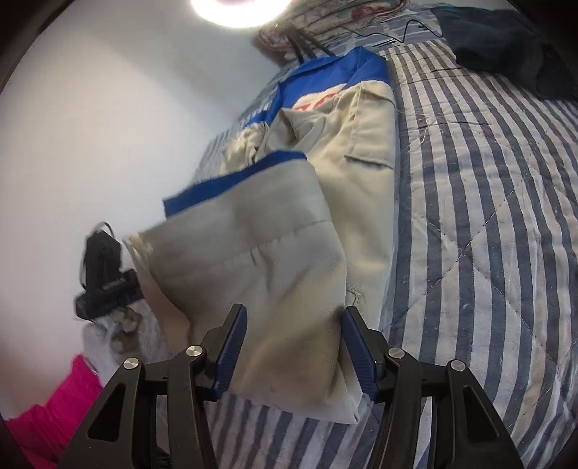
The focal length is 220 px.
[request] The spot at (369, 380) vs the spot at (261, 327): is the first one nearer the camera? True or false?
[reply] true
[request] What distance is there between the spot at (369, 380) and the spot at (272, 367)?
[reply] Best guess: 73 mm.
[request] Is the spot at (428, 410) less than 200 mm away from where the picture was taken? True or false?
[reply] true
[request] Where along the depth axis is the spot at (272, 367), counting from the camera?
[reply] The spot at (272, 367) sits about 127 mm away.
[request] Quick sanity check: the spot at (323, 165) more than 500 mm out from the camera? True or false?
[reply] false
[request] Has the spot at (336, 306) got more than 60 mm of space between it and the camera? True or false?
[reply] true
[request] I want to know how far the spot at (470, 231) is from the camera.
[reply] It's about 113 mm away.
[request] Find the distance between the spot at (428, 410) and the spot at (323, 165).
[reply] Roughly 221 mm.
